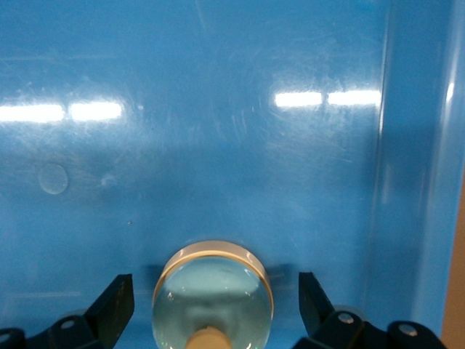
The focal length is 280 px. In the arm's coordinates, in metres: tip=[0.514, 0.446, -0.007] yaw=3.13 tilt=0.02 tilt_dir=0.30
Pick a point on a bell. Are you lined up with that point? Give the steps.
Bell: at (213, 291)
Spot straight below the gripper: (215, 278)
Offset right in the image ≈ 0.002 m
Offset up in the image ≈ 0.011 m, ignoring height (the point only appears below the landing spot because of the viewpoint)
Image right, in the arm's axes = (cos(yaw), sin(yaw)) = (cos(3.13), sin(3.13)) = (-1.000, 0.012)
Image up, in the arm's axes = (-sin(yaw), cos(yaw)) = (-0.012, -1.000)
Move = offset right × image right + offset up × image up = 0.002 × (-1.000, 0.012) + 0.011 × (-0.012, -1.000) = (-0.002, -0.011) m
Target = tip + move = (0.514, 0.446) + (-0.002, -0.011) = (0.512, 0.435) m
Distance to move = √((-0.002)² + (-0.011)²) = 0.011 m
Lined up (within 0.02 m)? 0.011 < 0.02, so yes
